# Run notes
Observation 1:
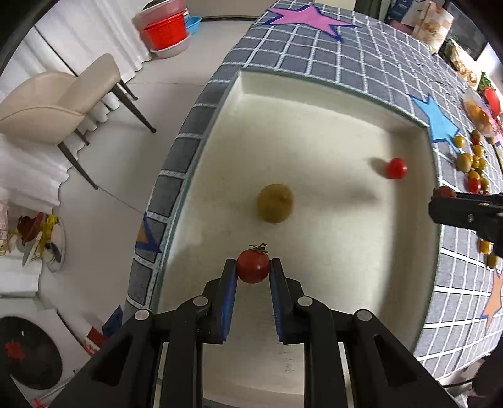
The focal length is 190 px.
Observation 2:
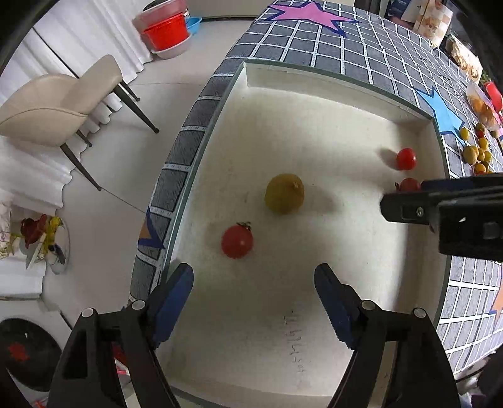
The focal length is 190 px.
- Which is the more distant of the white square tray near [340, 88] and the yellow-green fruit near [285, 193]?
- the white square tray
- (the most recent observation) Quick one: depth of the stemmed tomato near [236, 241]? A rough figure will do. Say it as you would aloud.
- five inches
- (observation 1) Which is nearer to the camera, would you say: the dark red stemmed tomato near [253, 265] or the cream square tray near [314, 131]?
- the dark red stemmed tomato
